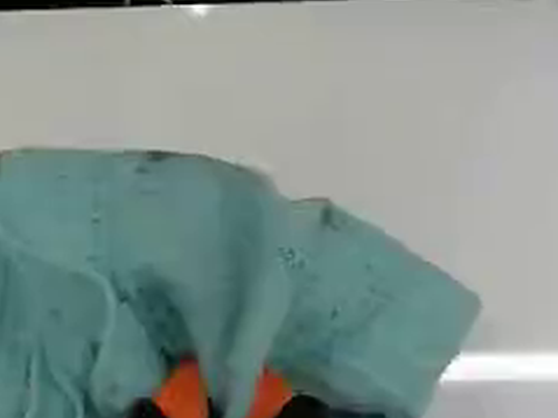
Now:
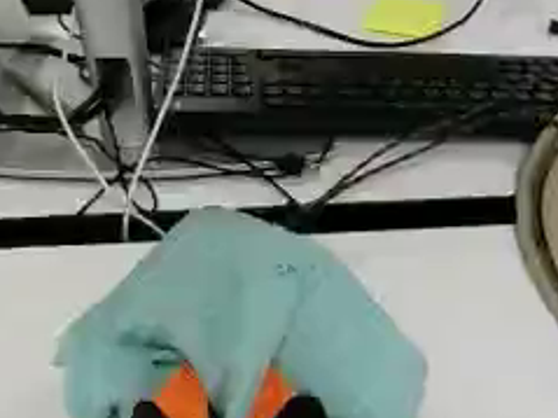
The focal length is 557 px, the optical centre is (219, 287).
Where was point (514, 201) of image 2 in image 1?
out of view
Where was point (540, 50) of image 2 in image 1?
out of view
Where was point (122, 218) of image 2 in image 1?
out of view
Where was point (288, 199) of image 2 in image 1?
out of view
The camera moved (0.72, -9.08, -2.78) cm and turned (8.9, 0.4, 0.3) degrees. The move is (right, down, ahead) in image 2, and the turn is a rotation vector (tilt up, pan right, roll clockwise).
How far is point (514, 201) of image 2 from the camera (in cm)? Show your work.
Match in image 1: out of view, so can't triangulate
Depth ≈ 43.0 cm
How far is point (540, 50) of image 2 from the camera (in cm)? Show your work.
Match in image 1: out of view, so can't triangulate
Depth ≈ 56.5 cm
